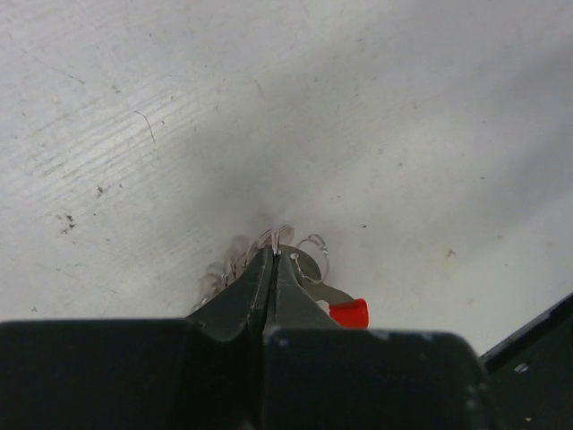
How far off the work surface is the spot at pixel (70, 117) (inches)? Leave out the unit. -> 0.0
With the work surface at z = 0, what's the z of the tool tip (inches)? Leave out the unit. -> 3.1
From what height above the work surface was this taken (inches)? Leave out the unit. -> 8.6
